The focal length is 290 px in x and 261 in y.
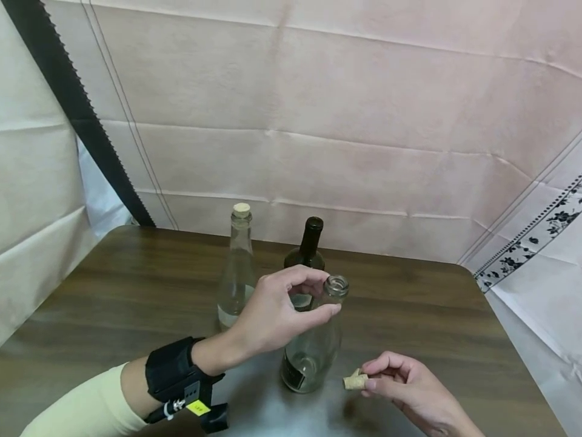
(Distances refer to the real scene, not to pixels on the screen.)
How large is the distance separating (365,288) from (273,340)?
458 mm

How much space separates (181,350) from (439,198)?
2.004 ft

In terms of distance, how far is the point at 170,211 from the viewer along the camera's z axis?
0.74 meters

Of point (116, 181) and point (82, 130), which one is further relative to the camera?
point (116, 181)

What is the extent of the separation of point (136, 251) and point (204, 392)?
53.0 centimetres

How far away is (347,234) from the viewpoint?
0.75 metres

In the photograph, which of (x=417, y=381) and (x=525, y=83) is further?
(x=525, y=83)

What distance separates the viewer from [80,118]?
51.5cm

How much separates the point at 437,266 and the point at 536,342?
28.9 cm

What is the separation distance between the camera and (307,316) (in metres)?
0.32

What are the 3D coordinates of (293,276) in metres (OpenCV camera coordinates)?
(0.003, 0.075, 0.337)

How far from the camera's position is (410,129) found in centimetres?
52.7

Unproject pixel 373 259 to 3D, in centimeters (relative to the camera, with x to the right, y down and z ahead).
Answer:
(23.6, 13.1, 81.0)

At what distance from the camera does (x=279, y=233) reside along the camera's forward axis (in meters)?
0.78

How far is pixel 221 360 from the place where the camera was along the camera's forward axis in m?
0.31

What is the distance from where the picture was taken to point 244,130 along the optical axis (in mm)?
556

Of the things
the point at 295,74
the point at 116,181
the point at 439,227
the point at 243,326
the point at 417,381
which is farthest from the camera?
the point at 439,227

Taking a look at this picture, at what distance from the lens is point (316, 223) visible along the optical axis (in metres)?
0.45

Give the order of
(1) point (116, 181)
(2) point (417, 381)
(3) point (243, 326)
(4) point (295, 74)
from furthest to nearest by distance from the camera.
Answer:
(1) point (116, 181) → (4) point (295, 74) → (2) point (417, 381) → (3) point (243, 326)

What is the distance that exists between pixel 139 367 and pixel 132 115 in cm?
44.6

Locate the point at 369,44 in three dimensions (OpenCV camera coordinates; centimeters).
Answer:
(11.9, -29.3, 43.1)

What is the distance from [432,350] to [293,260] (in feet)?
1.24
